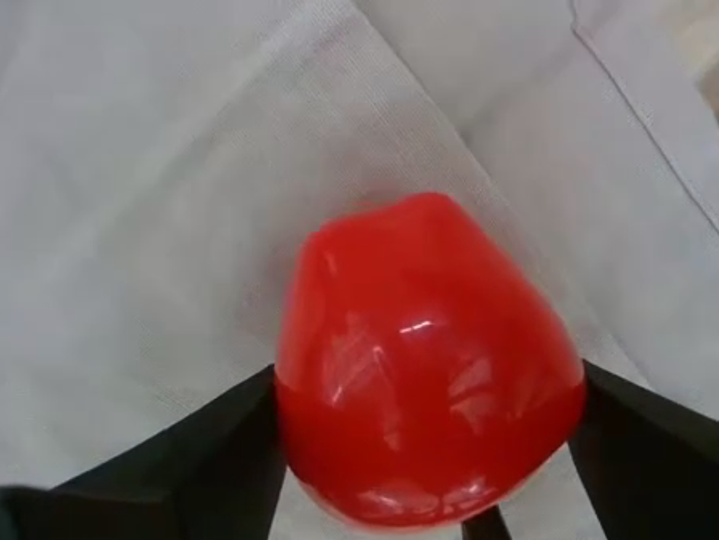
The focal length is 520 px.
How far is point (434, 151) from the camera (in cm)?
11.1
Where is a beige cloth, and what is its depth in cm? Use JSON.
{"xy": [116, 145], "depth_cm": 10.8}
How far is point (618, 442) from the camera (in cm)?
8.4
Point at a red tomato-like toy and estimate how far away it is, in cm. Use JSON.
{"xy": [429, 376], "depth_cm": 7.9}
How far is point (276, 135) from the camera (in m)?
0.108
